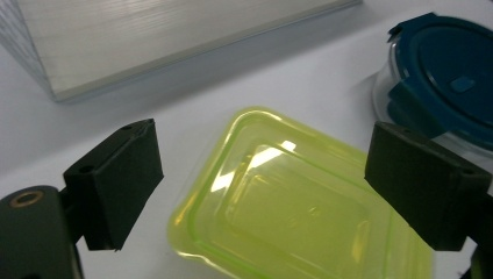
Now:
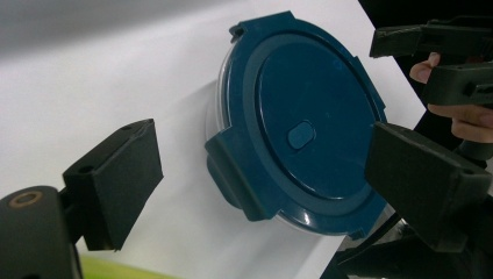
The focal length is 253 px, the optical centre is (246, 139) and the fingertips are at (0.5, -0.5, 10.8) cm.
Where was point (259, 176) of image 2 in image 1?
[434, 105]
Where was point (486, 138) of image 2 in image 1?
out of view
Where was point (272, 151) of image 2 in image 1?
[440, 93]
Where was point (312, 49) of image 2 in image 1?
[456, 32]
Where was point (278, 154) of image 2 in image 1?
[445, 95]
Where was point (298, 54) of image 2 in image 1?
[445, 36]
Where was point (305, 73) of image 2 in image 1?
[454, 48]
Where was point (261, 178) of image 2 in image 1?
[435, 107]
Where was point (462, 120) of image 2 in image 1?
out of view
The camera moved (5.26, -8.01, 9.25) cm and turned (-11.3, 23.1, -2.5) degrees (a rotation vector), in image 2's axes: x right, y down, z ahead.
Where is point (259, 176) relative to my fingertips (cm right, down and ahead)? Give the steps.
Same point in image 1: (434, 105)
Lens distortion: small
With the camera's turn undone = (434, 105) rotated by (11.3, -23.1, 2.5) degrees = (313, 68)
Shift in y = 68 - 176 = -108 px
Pixels from centre = 68 - 139 = -71 px
Depth = (focal length * move down - pixels from centre * move ahead) / shift = (253 * (-8.01) - (-71) * 9.25) / (-108) = (-2026.53 - (-656.75)) / (-108) = -1369.78 / (-108) = 12.7 cm
Right of the camera = (x - centre x) * depth / focal length = (259 - 246) * 12.7 / 253 = 0.7 cm
Down from the camera = (y - centre y) * depth / focal length = (176 - 139) * 12.7 / 253 = 1.9 cm
Offset = (right, down, depth) - fingertips = (0.7, 1.9, 12.7) - (0.5, -0.5, 10.8) = (0.2, 2.4, 1.9) cm
Between the fingers? no
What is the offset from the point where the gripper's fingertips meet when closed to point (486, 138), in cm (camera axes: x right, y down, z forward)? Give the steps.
Same point in image 1: out of view, so can't triangulate
Estimated depth ≈ 21.6 cm
Right of the camera ≈ 20.7 cm
Down from the camera ≈ -0.1 cm
Offset = (right, down, depth) - fingertips = (20.7, -0.1, 21.6) - (0.5, -0.5, 10.8) = (20.2, 0.4, 10.8) cm
Between the fingers? no
